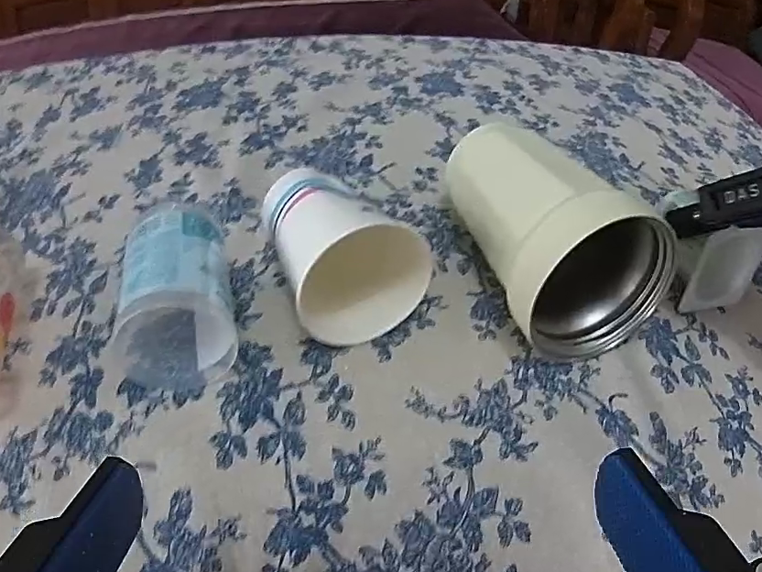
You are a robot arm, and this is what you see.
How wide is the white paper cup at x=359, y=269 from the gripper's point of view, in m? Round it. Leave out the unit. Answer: 0.06
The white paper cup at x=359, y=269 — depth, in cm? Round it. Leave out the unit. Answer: 27
